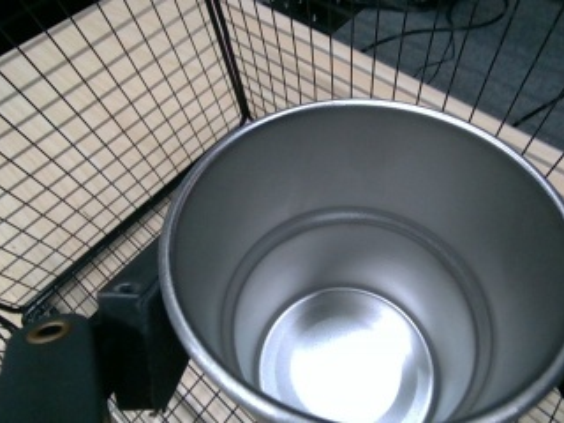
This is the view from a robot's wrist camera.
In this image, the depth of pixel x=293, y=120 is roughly 3.4 inches.
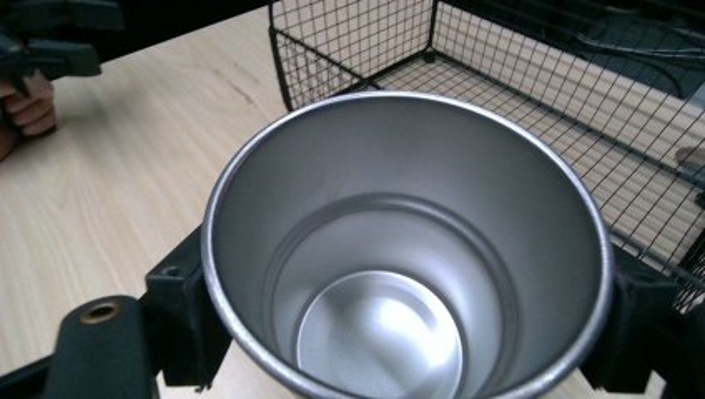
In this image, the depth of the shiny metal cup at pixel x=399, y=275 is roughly 4.5 inches.
